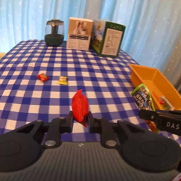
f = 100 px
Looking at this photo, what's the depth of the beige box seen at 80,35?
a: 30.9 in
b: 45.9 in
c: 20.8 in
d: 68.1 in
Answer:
c
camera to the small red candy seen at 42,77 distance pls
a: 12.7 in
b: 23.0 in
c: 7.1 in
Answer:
a
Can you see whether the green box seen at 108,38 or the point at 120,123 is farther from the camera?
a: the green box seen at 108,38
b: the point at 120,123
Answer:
a
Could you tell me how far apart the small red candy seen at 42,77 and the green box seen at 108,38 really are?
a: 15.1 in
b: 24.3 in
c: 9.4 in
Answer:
a
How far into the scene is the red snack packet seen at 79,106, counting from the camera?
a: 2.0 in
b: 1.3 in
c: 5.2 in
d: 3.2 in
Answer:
c
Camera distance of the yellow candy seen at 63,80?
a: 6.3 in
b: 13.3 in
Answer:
b
